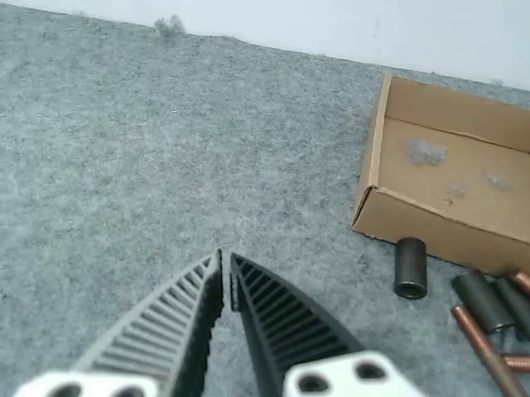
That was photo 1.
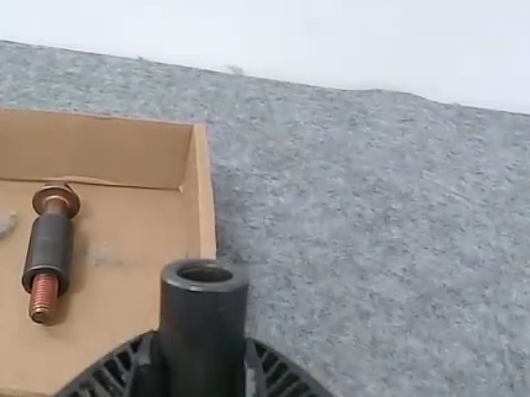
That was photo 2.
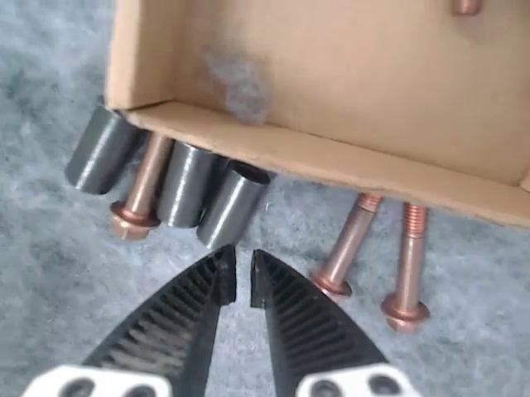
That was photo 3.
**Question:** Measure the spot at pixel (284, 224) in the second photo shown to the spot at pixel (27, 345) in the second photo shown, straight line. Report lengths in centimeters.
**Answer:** Approx. 12.9 cm.

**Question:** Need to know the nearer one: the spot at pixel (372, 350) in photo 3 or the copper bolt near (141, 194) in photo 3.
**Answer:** The spot at pixel (372, 350) in photo 3.

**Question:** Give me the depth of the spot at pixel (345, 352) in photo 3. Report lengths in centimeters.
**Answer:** Approx. 8.5 cm.

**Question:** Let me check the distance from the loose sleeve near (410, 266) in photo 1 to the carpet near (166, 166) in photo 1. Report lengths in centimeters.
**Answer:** Approx. 16.4 cm.

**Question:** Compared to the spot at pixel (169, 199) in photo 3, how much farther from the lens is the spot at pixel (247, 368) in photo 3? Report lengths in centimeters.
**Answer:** Approx. 4.5 cm.

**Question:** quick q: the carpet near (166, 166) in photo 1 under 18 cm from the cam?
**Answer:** No.

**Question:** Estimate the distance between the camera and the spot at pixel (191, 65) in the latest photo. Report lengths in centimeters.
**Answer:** Approx. 14.3 cm.

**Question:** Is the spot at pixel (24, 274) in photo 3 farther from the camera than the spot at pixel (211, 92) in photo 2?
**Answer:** No.

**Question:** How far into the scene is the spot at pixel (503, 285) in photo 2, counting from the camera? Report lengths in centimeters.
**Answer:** Approx. 26.5 cm.

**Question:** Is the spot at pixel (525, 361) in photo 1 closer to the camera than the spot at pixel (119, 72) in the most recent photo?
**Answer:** No.

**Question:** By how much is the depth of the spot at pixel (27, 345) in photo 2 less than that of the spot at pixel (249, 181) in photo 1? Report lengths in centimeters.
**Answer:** 5.9 cm.

